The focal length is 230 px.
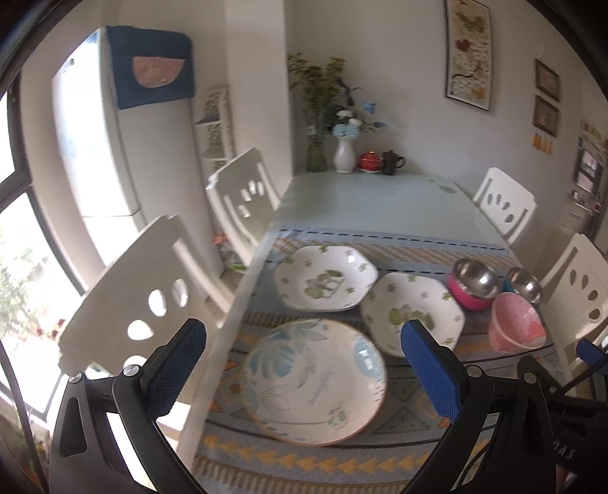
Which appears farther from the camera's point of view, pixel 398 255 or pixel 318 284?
pixel 398 255

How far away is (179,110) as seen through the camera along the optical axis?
2.799 ft

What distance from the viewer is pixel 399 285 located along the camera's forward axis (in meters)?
0.422

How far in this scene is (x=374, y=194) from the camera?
2.608 ft

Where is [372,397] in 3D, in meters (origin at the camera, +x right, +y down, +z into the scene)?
(0.097, 0.195, 0.263)

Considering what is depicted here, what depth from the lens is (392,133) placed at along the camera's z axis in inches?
35.61

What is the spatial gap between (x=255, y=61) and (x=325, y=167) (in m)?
0.563

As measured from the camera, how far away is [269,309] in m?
0.417

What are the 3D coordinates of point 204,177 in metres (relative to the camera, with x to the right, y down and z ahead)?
(-0.542, -0.425, 1.172)

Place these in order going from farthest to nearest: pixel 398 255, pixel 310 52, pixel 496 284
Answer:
pixel 310 52 → pixel 398 255 → pixel 496 284

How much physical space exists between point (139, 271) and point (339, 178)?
81.0 cm

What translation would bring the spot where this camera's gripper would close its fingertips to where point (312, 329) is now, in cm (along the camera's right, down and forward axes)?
(1.8, 8.6, 22.8)

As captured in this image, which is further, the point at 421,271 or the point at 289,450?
the point at 421,271

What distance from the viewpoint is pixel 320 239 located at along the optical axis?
58.4cm

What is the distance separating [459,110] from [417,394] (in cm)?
116.0

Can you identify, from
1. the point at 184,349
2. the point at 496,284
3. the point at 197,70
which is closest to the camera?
the point at 184,349

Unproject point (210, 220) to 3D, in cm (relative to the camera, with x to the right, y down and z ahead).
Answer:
(-55.1, -20.1, 133.3)

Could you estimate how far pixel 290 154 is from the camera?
2.900ft

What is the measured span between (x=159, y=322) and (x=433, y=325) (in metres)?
0.493

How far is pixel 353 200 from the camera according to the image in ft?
2.486

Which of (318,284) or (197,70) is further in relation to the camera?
(197,70)

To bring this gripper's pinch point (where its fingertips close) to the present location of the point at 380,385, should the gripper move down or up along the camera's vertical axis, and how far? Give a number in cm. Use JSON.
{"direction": "down", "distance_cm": 14.6}

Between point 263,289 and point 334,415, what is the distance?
0.275 meters

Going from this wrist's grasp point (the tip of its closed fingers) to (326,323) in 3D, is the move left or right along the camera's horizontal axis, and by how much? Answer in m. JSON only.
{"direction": "right", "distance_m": 0.040}

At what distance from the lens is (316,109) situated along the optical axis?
32.99 inches

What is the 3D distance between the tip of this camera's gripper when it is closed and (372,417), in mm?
217

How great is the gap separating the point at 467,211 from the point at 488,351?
0.614 metres
